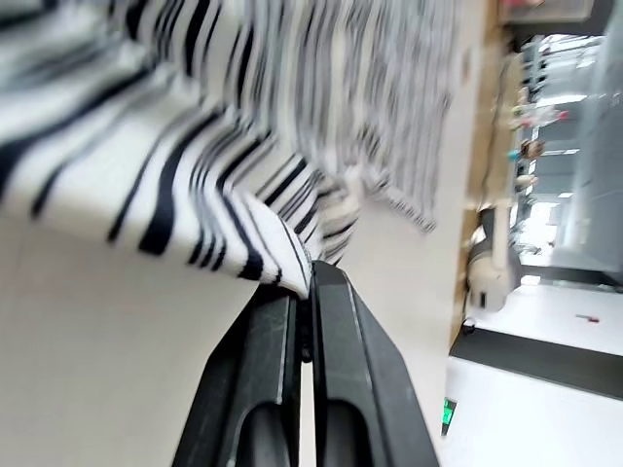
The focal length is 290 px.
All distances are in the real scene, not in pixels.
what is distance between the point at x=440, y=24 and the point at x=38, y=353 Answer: 427 millimeters
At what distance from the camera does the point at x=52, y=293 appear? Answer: 86 millimeters
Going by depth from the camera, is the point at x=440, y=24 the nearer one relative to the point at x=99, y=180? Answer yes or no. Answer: No
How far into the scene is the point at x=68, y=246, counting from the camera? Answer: 88 millimeters
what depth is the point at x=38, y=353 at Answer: 85 millimeters
